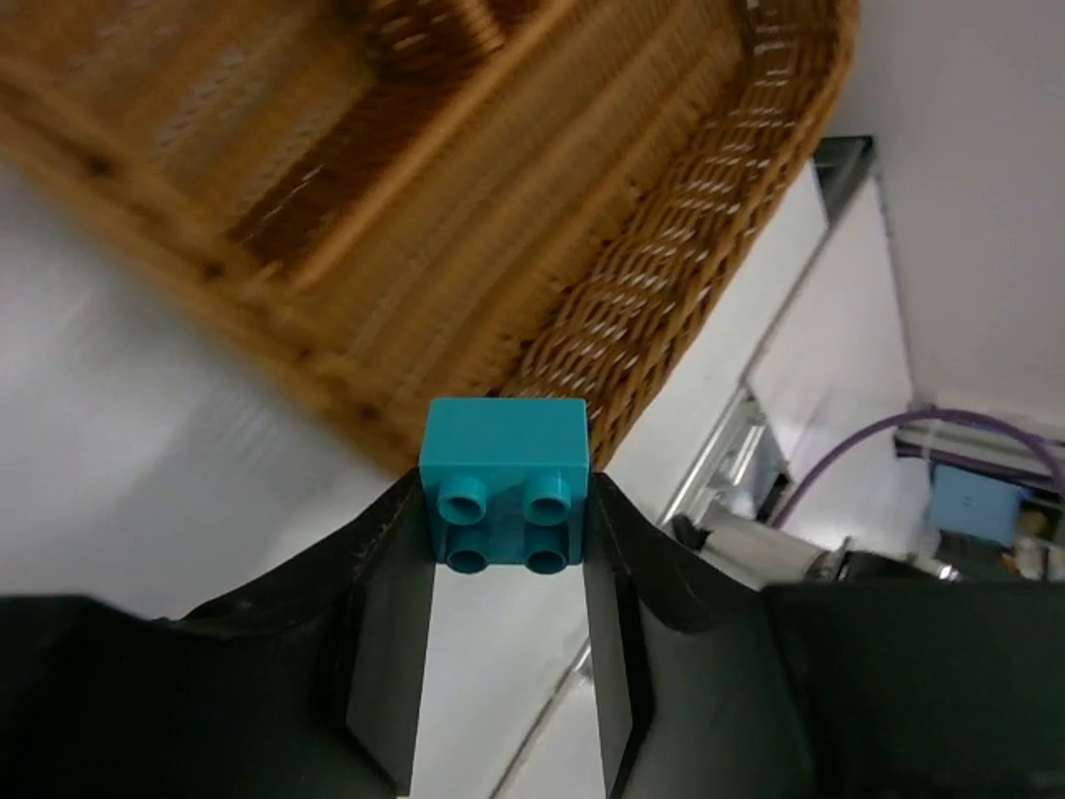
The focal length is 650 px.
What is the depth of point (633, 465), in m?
0.356
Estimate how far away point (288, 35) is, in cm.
18.3
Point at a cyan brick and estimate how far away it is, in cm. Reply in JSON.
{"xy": [503, 460], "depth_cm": 12.3}
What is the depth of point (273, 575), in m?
0.087
